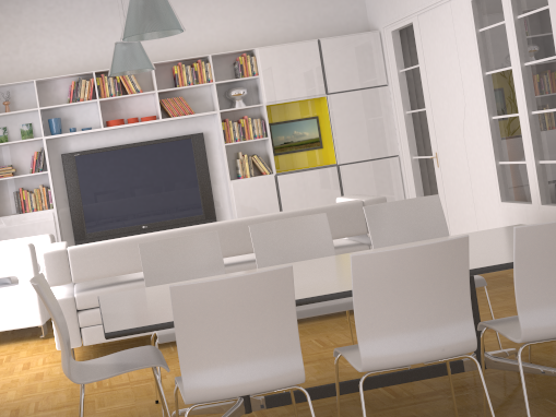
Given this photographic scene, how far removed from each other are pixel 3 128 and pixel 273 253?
6.05 m

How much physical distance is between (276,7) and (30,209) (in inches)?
148

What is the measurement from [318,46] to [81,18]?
9.08 feet

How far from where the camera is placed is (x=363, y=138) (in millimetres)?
11358

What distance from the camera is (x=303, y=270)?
5001 millimetres

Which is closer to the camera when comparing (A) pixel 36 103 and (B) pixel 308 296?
(B) pixel 308 296

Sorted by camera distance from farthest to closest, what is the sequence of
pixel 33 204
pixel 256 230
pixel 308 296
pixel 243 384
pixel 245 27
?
pixel 245 27
pixel 33 204
pixel 256 230
pixel 308 296
pixel 243 384

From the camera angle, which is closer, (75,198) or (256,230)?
(256,230)

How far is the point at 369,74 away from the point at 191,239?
6.13 metres

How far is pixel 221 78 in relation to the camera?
444 inches

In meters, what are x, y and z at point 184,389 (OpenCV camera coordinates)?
(-0.36, 0.69, 3.70)

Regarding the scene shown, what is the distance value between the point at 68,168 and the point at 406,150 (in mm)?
3857

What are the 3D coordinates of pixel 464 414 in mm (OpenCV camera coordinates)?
(864, 958, 4669)

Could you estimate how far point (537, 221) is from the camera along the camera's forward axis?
27.4ft

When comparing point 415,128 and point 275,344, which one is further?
point 415,128

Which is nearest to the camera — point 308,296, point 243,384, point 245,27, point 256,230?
point 243,384

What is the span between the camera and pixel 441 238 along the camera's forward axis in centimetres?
548

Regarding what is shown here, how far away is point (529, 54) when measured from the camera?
26.5 feet

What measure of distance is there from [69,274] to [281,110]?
5.01 metres

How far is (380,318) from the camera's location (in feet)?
12.6

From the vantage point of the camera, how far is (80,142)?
1098 cm

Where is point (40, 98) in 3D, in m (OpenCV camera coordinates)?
(-2.71, -1.25, 10.86)

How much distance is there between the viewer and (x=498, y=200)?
29.6 feet
